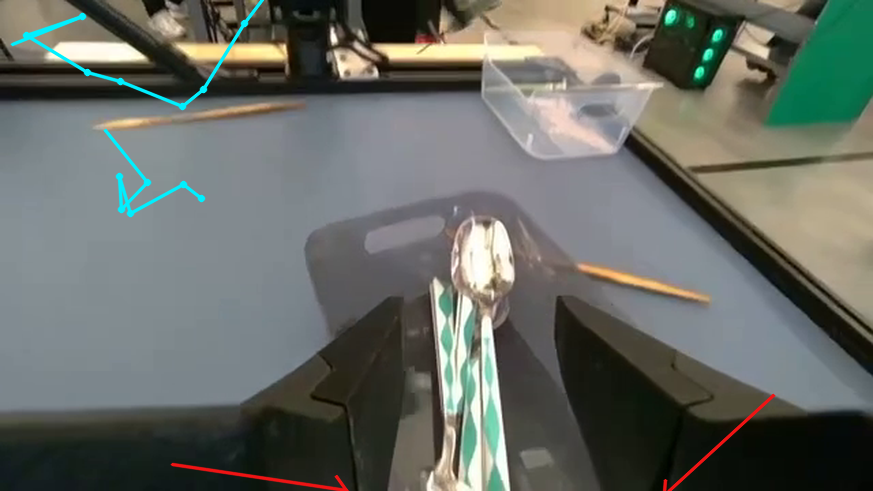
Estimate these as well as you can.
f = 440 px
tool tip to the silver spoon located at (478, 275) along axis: 0.157 m
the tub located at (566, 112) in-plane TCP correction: 0.128 m right; 0.021 m up
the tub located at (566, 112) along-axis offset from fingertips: 0.393 m
